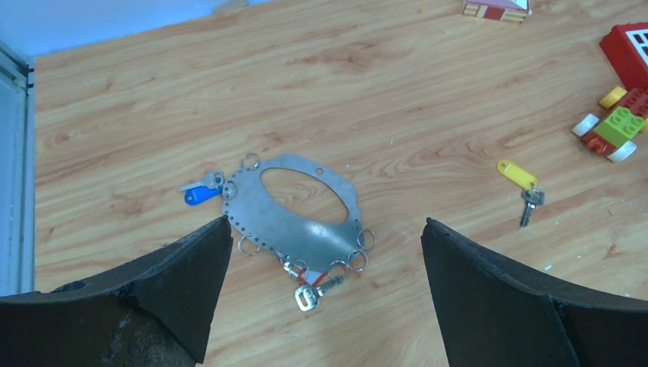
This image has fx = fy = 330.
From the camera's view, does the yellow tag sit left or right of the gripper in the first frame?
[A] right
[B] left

[A]

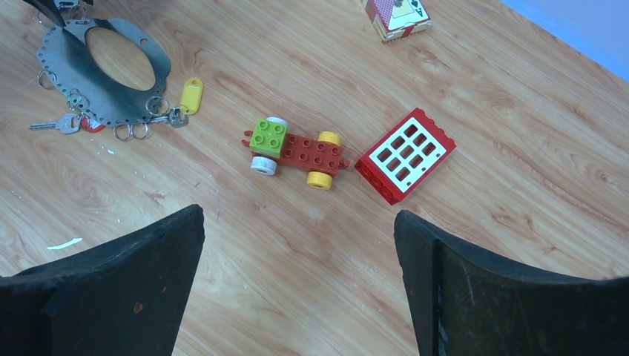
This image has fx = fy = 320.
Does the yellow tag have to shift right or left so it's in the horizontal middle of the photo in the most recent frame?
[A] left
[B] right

[B]

